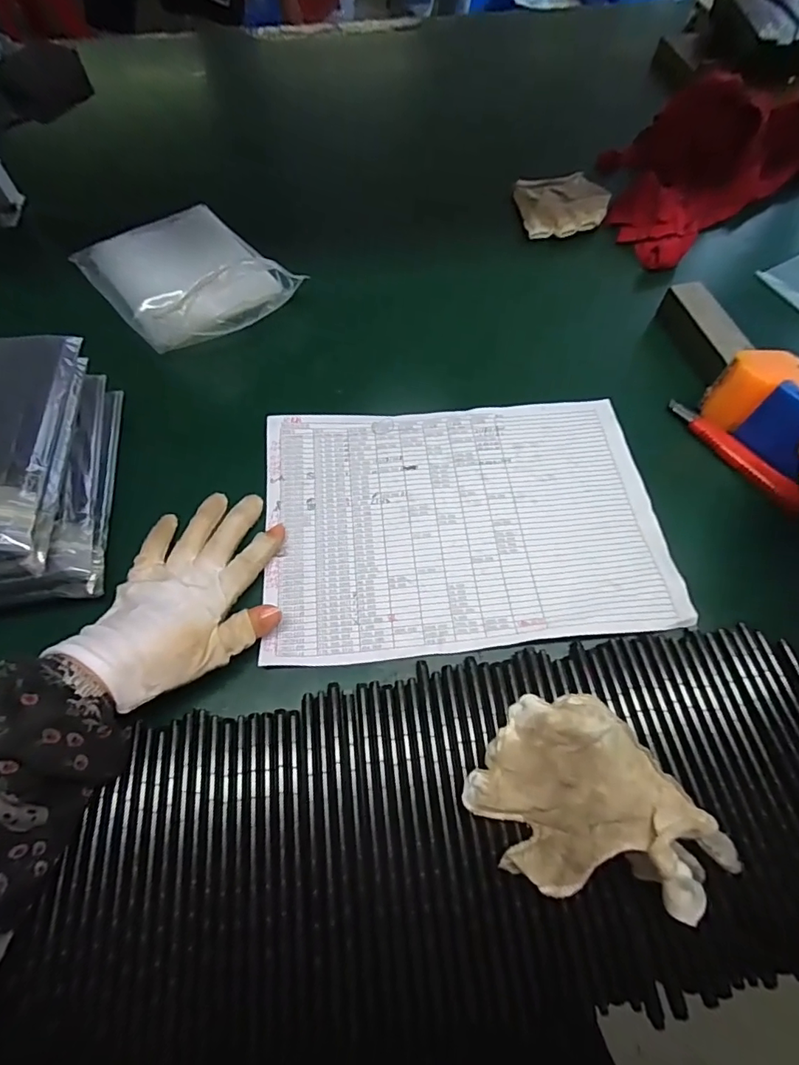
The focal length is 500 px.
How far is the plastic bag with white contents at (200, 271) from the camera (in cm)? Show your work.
Opposite edges: (71, 256), (303, 280)
Physical size ≈ 22.9 cm
Size in pixels = √((303 − 71)² + (280 − 256)²) = 233 px
Distance = focal length × physical size / size in pixels = 500 × 22.9 / 233 = 49.1 cm
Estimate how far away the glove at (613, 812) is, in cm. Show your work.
Opposite edges: (493, 738), (699, 923)
Physical size ≈ 14.4 cm
Size in pixels = √((699 − 493)² + (923 − 738)²) = 277 px
Distance = focal length × physical size / size in pixels = 500 × 14.4 / 277 = 26.0 cm
